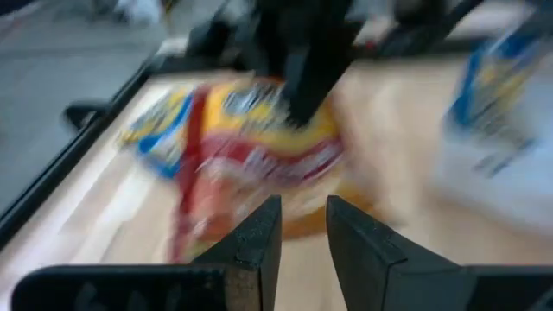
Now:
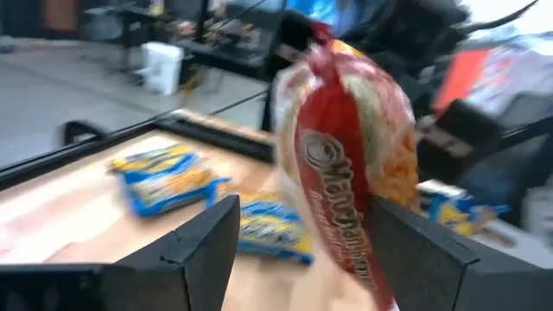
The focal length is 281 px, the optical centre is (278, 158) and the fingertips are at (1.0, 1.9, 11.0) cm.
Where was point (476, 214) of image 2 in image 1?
[531, 54]
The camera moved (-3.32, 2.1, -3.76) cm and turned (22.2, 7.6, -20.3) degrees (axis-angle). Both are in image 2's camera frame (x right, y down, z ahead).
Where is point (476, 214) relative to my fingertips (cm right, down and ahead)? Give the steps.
Match in image 1: (531, 54)
Lens distortion: small
With the camera's turn undone = (531, 54) rotated by (-22.2, -7.6, 20.3) degrees = (469, 247)
Disparity in y = 247 − 214 = 33 px
Pixels from centre = 247 − 158 = 89 px
Depth = (focal length × move down − pixels from centre × move ahead) ÷ disparity = (281 × 2.1 − 89 × (-3.76)) ÷ 33 = (590.1 − (-334.64)) ÷ 33 = 924.74 ÷ 33 = 28.0 cm
Right of the camera ≈ 20.0 cm
Down from the camera ≈ 5.7 cm
Offset = (right, down, depth) − fingertips = (20.0, 5.7, 28.0) − (1.0, 1.9, 11.0) = (19.0, 3.8, 17.0) cm
Between the fingers? no
